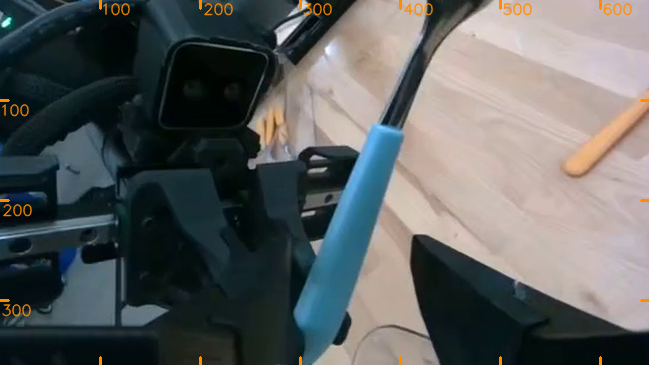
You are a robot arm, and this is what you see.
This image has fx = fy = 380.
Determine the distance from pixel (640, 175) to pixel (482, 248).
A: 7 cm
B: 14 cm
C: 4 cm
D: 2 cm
B

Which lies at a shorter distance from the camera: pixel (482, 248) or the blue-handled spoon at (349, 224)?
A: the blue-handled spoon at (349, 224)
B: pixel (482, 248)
A

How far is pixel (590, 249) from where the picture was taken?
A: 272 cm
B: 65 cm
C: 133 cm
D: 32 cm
D

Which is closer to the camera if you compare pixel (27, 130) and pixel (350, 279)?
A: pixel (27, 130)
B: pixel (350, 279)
B

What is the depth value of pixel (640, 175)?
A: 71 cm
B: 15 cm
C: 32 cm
C

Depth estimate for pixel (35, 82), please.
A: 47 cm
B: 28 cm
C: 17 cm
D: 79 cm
C

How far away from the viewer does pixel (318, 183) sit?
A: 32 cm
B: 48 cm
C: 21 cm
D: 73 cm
C

